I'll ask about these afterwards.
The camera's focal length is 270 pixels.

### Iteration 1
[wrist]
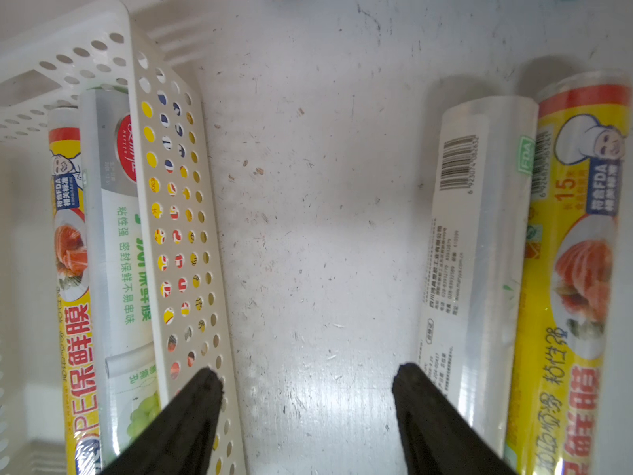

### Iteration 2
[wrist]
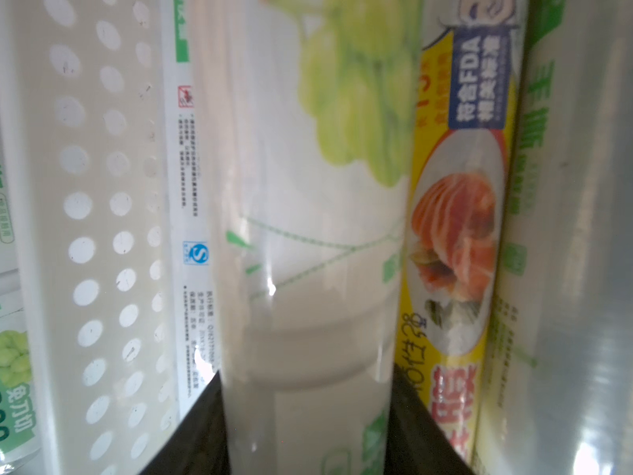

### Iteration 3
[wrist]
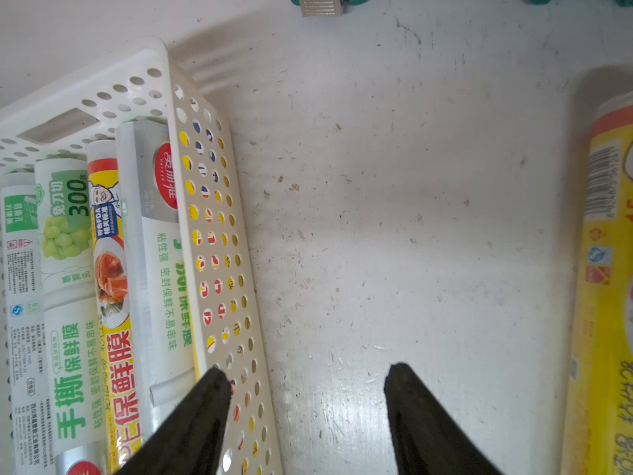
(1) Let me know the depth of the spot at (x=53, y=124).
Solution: roughly 18.9 cm
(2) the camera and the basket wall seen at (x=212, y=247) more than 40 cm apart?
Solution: no
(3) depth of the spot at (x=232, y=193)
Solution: roughly 20.9 cm
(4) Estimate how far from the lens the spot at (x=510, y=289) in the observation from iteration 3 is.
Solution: roughly 18.1 cm
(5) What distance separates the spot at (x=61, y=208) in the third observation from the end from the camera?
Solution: roughly 20.0 cm
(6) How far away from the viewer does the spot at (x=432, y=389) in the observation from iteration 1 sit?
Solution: roughly 8.6 cm
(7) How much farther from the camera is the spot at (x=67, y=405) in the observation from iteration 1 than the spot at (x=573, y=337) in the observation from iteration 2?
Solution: 11.5 cm
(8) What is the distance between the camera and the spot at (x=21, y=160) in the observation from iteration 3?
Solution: roughly 21.3 cm
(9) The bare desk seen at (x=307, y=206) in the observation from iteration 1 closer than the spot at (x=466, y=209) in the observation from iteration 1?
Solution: no
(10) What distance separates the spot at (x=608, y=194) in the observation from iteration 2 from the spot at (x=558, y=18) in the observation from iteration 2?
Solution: roughly 4.8 cm
